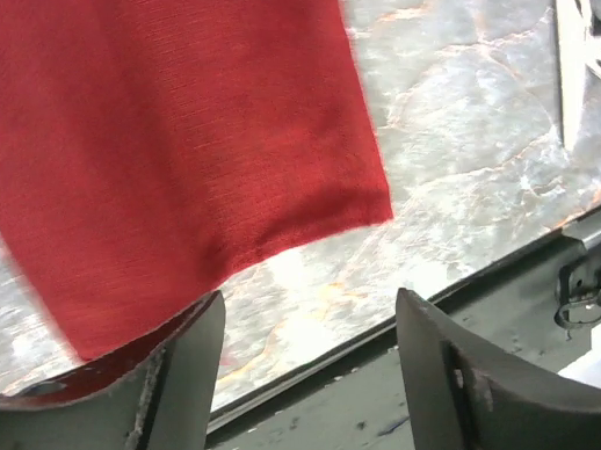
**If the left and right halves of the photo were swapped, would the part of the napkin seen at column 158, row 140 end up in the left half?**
no

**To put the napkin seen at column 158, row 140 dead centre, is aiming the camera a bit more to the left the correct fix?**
yes

